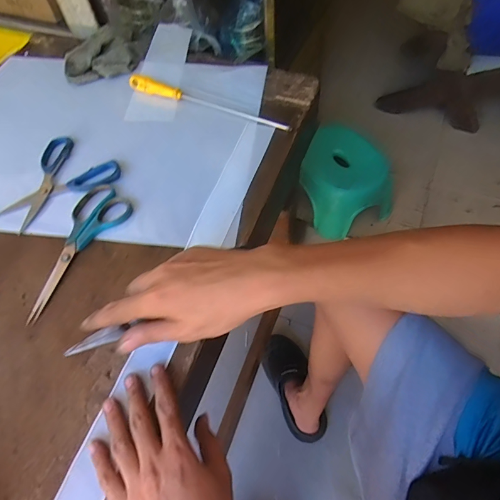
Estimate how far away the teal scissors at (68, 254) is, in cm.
46.1
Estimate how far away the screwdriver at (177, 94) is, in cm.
59.2
